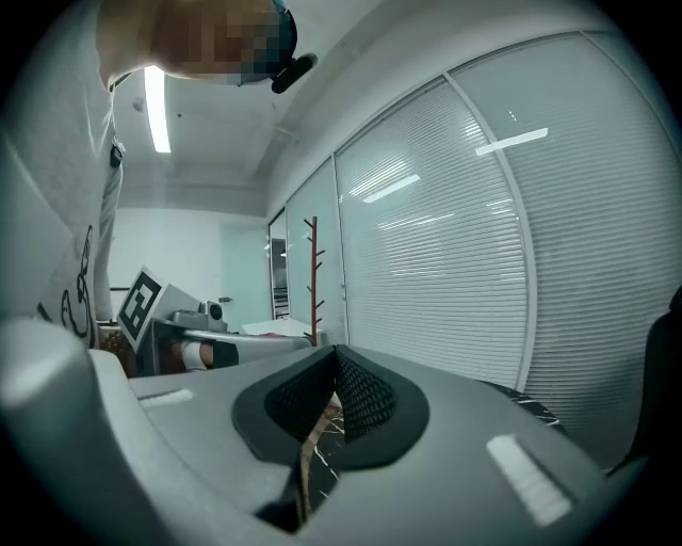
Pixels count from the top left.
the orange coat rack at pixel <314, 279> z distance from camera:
122.7cm.
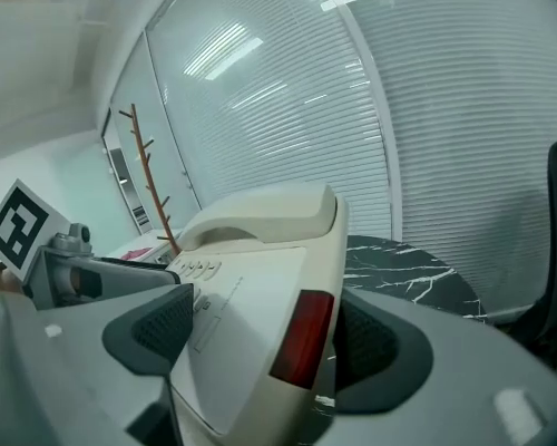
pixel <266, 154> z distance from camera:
71.5cm.
